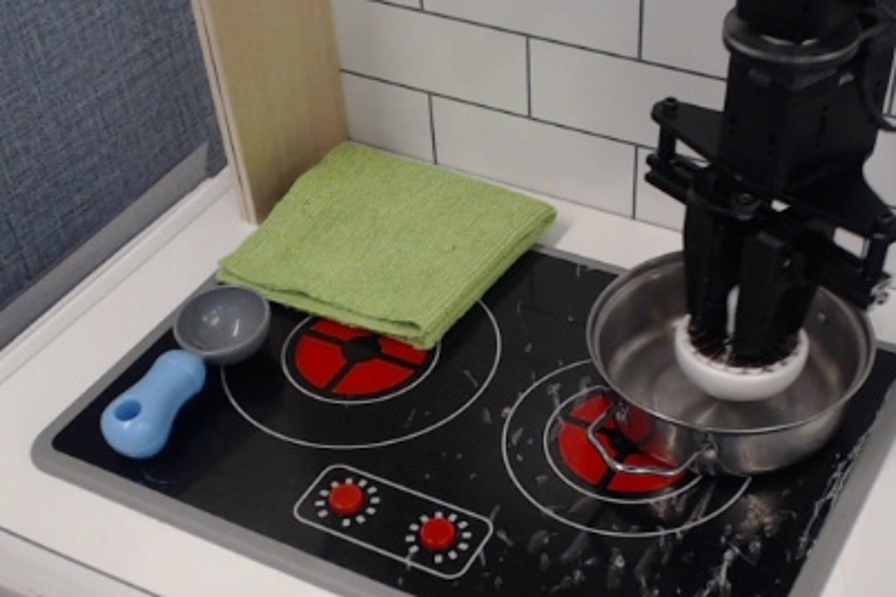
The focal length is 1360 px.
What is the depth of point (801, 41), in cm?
38.8
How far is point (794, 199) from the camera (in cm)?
41.3
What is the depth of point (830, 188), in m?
0.42
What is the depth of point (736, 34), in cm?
39.3
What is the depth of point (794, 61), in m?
0.39
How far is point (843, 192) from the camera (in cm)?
41.5
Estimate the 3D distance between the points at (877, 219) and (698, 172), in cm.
7.6
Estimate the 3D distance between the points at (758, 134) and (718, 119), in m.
0.04
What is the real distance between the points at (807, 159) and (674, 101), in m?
0.06
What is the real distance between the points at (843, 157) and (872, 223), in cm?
3.6
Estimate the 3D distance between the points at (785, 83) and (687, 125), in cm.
5.6
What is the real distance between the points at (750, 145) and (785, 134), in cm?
1.5
